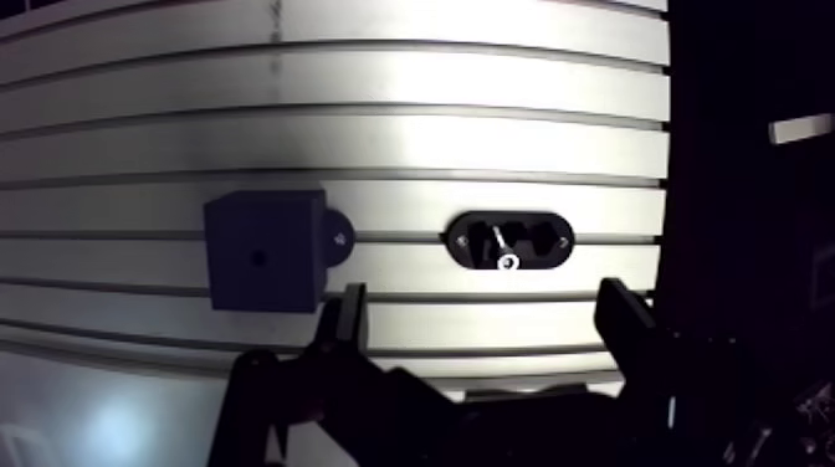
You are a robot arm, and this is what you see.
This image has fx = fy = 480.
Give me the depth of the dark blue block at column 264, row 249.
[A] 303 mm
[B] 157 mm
[A]
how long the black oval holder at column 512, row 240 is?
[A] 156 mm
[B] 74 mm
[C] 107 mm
[C]
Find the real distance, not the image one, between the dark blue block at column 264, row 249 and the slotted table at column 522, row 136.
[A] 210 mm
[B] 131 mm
[A]
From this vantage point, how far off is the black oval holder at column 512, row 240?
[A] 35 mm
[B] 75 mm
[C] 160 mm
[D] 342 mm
[D]
